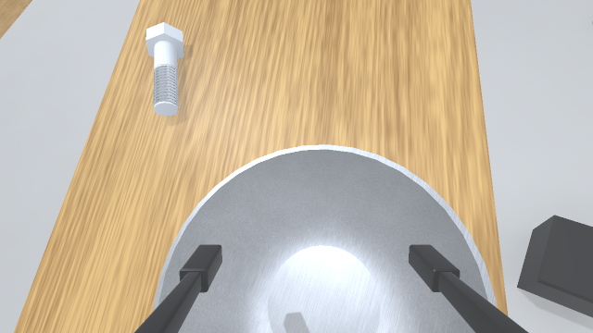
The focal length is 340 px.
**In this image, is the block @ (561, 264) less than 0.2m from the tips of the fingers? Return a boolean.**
True

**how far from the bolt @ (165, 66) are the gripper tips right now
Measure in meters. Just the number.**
0.228

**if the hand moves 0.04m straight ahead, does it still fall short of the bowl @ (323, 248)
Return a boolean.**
True

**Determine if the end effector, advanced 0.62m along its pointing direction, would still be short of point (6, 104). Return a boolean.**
False

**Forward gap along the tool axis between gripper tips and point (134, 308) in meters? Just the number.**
0.085

